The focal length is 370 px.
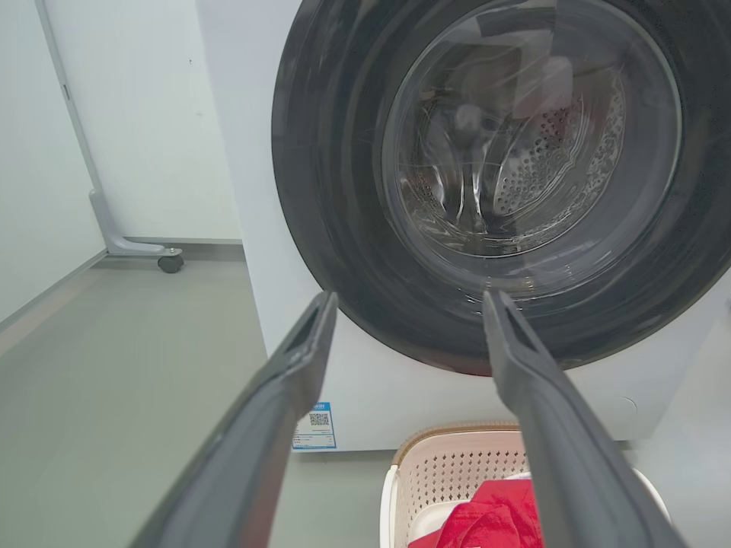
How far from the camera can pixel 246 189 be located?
1.173 ft

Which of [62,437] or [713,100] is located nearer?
[713,100]

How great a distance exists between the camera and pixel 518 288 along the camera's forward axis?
0.398 m

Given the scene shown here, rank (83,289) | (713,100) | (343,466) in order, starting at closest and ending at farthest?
(713,100)
(343,466)
(83,289)

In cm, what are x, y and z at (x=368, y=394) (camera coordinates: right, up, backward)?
(0.6, -15.5, -48.2)

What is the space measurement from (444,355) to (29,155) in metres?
0.826

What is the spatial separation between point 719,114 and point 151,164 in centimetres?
100.3

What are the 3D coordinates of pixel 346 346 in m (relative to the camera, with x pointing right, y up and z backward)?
(-0.020, -0.085, -0.439)

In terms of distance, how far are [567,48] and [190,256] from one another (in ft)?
3.383

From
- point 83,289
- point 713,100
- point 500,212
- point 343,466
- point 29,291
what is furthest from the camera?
point 83,289

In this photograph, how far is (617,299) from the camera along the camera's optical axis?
0.368m

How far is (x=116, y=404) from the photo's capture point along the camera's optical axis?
0.664 meters

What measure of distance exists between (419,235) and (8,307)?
774 millimetres

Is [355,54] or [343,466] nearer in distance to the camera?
[355,54]

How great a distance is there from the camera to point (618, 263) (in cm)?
36.5

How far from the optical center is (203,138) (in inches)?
33.59

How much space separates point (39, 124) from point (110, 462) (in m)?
0.623

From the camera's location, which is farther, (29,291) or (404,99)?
(29,291)

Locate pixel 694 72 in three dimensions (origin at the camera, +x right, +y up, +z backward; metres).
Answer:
(0.278, 0.171, -0.271)

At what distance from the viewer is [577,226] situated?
389mm

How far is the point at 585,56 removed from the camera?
306mm

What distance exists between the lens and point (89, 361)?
0.753 m

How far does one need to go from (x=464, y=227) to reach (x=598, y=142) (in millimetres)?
163
